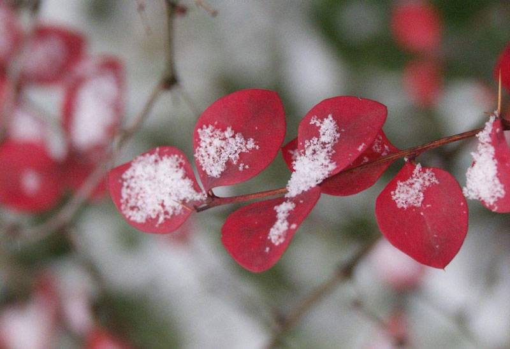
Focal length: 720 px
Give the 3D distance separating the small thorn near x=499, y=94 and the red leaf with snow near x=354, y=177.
Roughly 3.1 cm
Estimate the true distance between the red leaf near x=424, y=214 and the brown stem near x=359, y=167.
Roughly 1.5 cm
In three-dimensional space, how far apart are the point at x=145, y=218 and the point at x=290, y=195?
Roughly 3.0 cm
